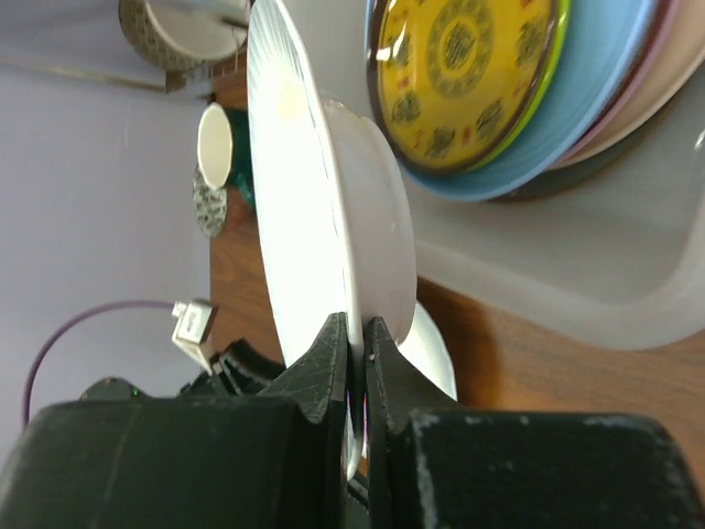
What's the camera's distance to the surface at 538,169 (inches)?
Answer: Estimated at 8.1 in.
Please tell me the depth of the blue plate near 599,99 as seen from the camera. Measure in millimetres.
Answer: Roughly 178 mm from the viewpoint.
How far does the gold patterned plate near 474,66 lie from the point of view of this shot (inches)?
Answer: About 9.5 in.
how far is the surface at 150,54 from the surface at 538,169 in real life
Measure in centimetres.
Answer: They're about 54.8 cm apart.
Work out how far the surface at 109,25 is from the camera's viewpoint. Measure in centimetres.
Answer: 60.8 cm or so.
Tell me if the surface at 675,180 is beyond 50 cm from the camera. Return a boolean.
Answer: False
